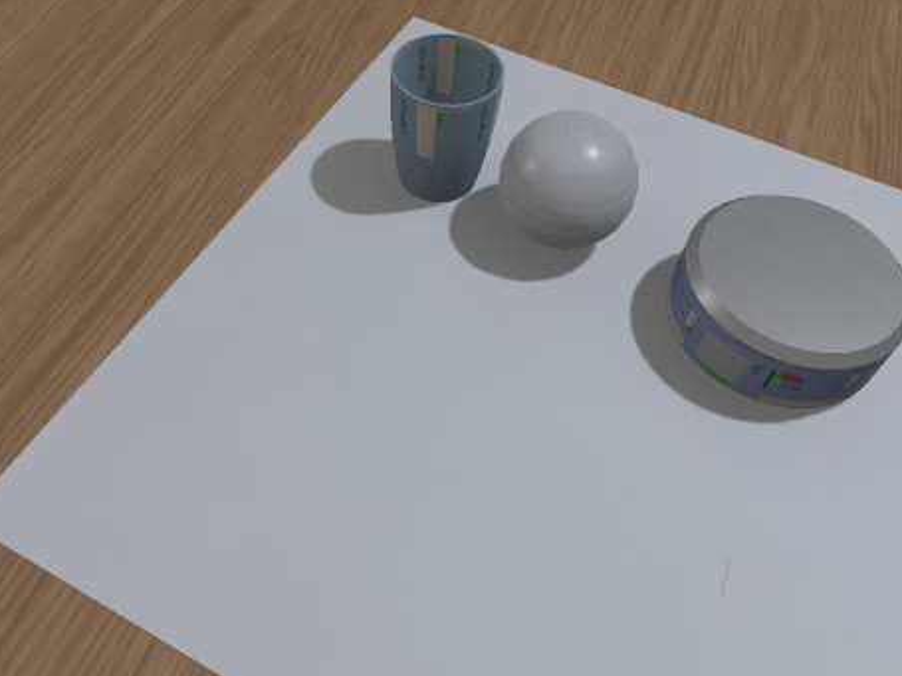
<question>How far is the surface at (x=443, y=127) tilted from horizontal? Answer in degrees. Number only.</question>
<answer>88</answer>
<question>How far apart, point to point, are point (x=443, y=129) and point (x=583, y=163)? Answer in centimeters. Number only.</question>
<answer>5.8</answer>
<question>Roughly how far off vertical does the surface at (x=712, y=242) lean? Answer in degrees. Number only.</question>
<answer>90</answer>
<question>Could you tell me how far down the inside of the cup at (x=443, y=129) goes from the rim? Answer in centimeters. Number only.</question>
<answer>5.5</answer>
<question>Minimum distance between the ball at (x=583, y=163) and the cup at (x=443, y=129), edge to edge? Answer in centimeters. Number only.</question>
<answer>0.9</answer>
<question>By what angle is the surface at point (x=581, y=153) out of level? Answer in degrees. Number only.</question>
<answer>24</answer>
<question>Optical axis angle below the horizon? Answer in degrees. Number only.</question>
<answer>54</answer>
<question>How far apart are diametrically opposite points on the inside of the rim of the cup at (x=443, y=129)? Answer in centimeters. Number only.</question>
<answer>4.4</answer>
